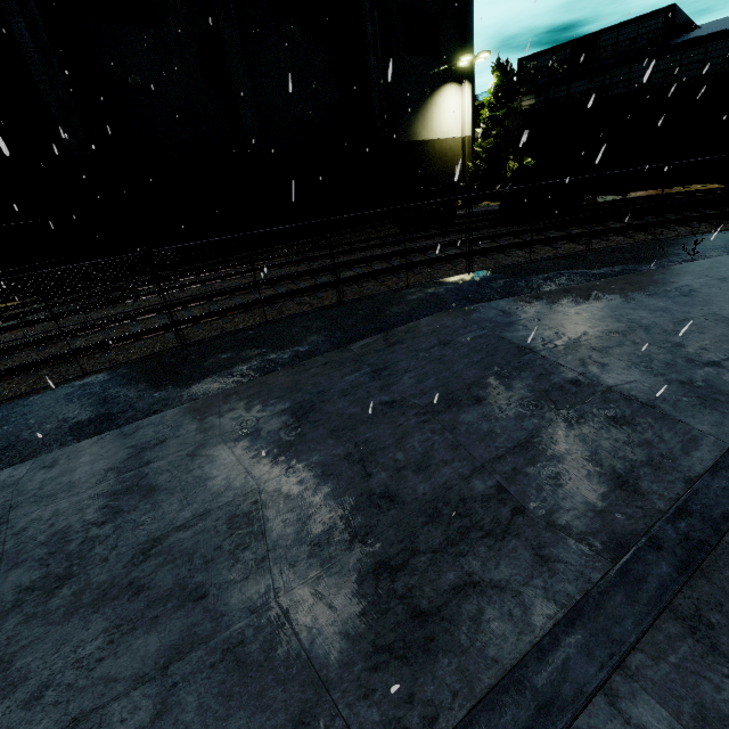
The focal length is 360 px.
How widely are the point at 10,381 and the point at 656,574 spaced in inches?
409

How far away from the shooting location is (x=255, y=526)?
3303mm

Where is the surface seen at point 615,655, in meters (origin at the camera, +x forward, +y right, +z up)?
(2.11, 1.45, -1.68)

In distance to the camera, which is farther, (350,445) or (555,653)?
(350,445)

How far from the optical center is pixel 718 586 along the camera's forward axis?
2.39 metres

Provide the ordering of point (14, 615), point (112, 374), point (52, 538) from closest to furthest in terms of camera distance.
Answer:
point (14, 615)
point (52, 538)
point (112, 374)

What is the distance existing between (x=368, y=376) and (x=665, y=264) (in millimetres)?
8845

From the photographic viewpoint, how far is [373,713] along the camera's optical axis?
2039mm

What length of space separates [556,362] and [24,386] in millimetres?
9625

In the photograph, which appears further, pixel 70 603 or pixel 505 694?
pixel 70 603

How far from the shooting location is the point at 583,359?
5.16 metres

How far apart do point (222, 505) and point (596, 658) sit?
10.3 ft

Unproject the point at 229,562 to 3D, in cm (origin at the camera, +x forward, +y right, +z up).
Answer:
(302, -112, -164)

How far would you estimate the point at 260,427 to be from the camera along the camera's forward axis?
471 cm

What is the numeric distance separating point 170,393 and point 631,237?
13.9 meters

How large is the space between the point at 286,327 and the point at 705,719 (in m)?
8.07

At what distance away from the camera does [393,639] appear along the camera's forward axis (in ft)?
7.72

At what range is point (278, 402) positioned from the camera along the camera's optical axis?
17.1ft

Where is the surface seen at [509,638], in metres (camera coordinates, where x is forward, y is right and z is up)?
(2.27, 0.91, -1.71)

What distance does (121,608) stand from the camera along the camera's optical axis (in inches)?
109

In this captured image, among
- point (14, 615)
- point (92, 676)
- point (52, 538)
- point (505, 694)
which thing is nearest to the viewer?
point (505, 694)

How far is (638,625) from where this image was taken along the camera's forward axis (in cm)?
222

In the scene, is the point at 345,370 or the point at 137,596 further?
the point at 345,370
